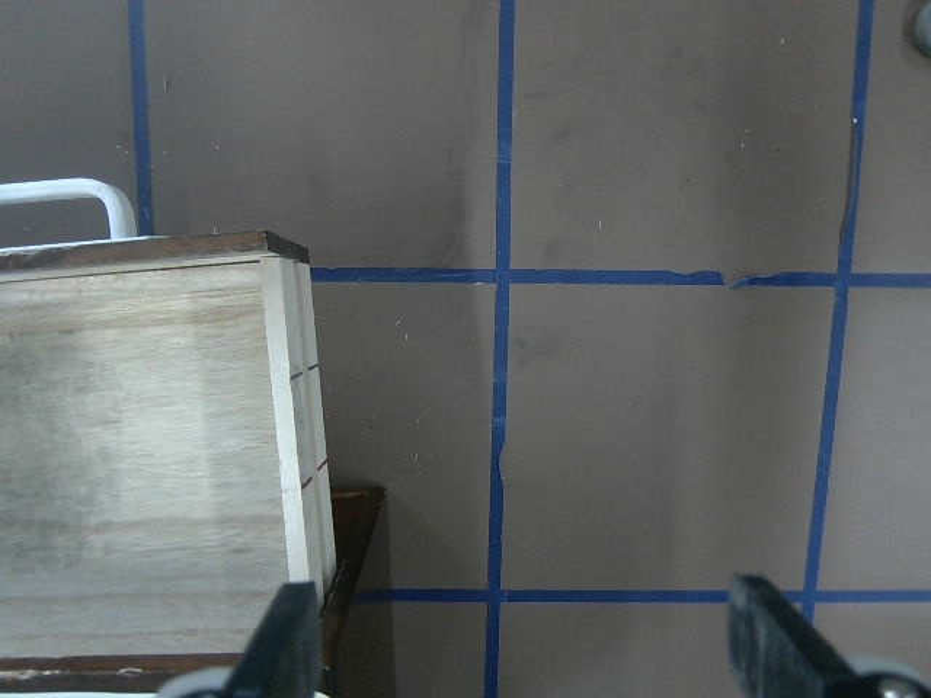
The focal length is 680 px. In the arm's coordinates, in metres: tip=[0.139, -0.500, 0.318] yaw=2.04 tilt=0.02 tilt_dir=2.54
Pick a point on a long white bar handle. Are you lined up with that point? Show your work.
Long white bar handle: pixel (53, 189)
Where the gripper would land: (482, 389)
Error right in the image ≈ -0.201 m
Error up in the image ≈ 0.122 m
Image right, in the arm's axes = (cos(yaw), sin(yaw)) = (cos(2.04), sin(2.04)) = (-0.452, 0.892)
Image up, in the arm's axes = (-sin(yaw), cos(yaw)) = (-0.892, -0.452)
Move = error right · image right + error up · image up = -0.201 · (-0.452, 0.892) + 0.122 · (-0.892, -0.452) = (-0.018, -0.234) m
New position = tip + move = (0.139, -0.500) + (-0.018, -0.234) = (0.121, -0.734) m
Distance to move = √((-0.018)² + (-0.234)²) = 0.235 m
Lined up (within 0.02 m)? 0.235 ≥ 0.02, so no
